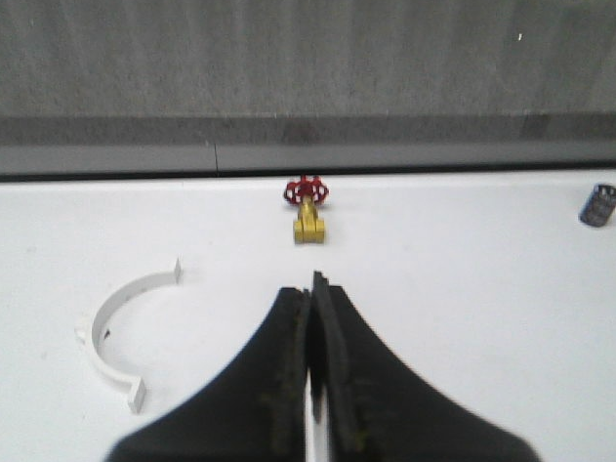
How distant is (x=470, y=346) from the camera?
428 millimetres

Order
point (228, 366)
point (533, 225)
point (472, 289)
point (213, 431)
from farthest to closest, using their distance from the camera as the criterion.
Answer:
point (533, 225) > point (472, 289) > point (228, 366) > point (213, 431)

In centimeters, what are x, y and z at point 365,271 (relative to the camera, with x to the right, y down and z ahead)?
(5.9, 4.1, 49.1)

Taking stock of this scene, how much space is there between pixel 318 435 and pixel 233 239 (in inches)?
16.79

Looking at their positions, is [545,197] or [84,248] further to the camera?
[545,197]

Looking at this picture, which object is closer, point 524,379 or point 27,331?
point 524,379

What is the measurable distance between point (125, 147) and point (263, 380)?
0.542 meters

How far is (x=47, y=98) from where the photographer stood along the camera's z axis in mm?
552

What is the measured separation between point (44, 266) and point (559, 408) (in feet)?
1.593

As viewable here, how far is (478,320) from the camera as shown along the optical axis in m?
0.448

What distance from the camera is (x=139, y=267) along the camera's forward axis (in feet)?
1.607

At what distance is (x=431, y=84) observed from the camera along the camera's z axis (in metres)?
0.580

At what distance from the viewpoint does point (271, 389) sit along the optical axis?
7.6cm

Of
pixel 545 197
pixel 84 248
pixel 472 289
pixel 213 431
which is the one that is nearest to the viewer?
pixel 213 431

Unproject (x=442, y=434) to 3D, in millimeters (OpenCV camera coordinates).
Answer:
(17, 26, 64)

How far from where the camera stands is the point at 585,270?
19.60 inches

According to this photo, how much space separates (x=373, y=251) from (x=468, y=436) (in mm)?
451

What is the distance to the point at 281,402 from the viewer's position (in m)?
0.072

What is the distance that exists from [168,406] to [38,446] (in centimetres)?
9.3

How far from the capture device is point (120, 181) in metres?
0.592

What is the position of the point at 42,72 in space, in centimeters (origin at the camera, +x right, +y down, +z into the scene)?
(-30.8, -18.4, 55.3)

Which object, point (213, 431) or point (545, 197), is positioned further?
point (545, 197)

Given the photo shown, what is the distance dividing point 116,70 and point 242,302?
1.032 ft
